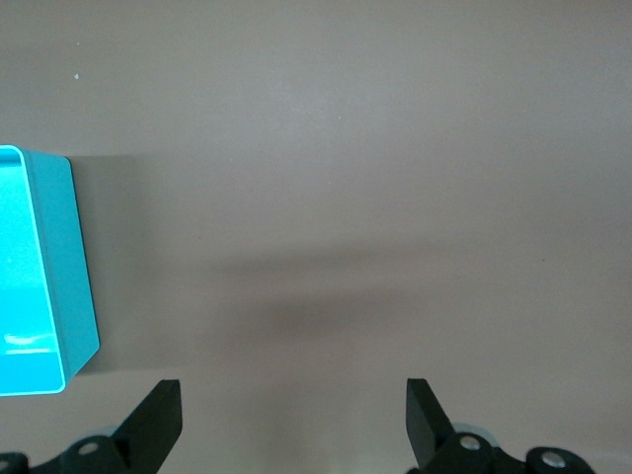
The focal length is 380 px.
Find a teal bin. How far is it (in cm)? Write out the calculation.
Pixel: (62, 325)
Edges: (49, 155), (49, 392)
Apparent size = 392 − 155 = 237 px
Physical size ≈ 31.7 cm
Depth = focal length × physical size / apparent size = 380 × 31.7 / 237 = 50.8 cm
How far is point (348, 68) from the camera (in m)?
0.51
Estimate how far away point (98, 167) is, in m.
0.54
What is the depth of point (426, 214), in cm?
55.7
